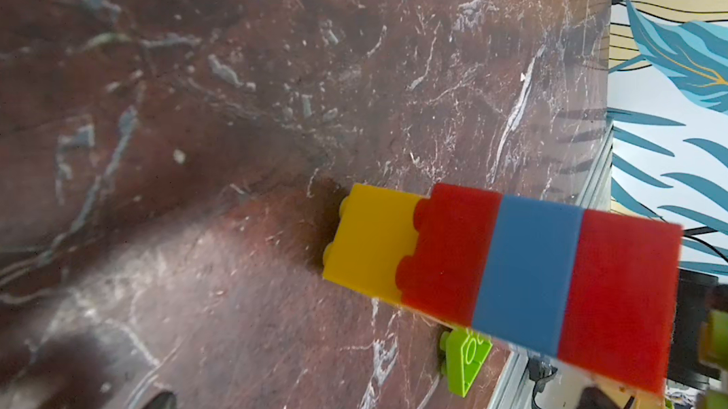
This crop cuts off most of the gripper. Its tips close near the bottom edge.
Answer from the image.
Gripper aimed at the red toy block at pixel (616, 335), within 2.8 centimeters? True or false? False
